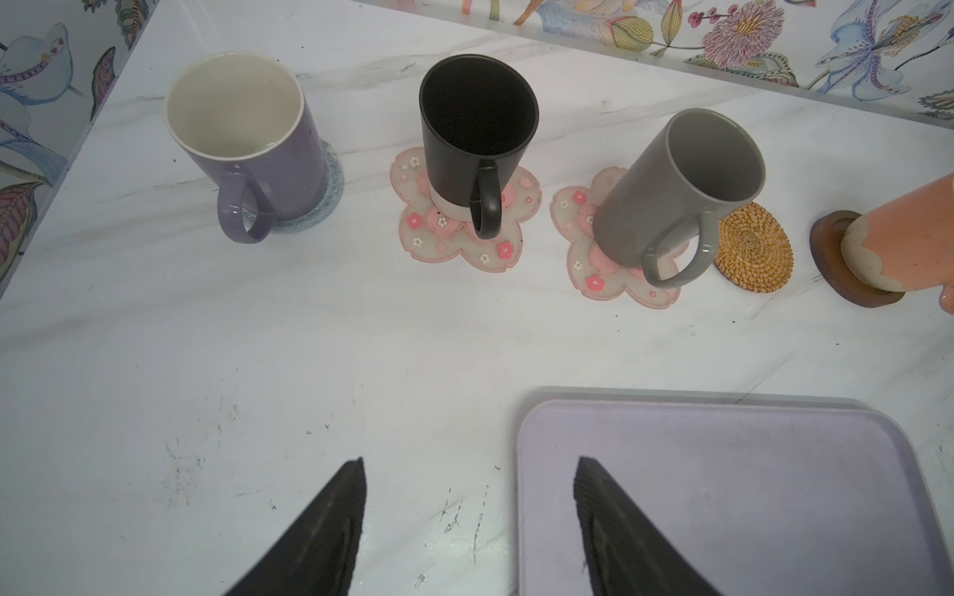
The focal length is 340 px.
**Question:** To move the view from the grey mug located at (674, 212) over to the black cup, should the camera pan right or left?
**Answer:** left

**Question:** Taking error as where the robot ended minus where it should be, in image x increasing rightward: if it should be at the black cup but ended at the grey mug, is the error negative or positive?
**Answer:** positive

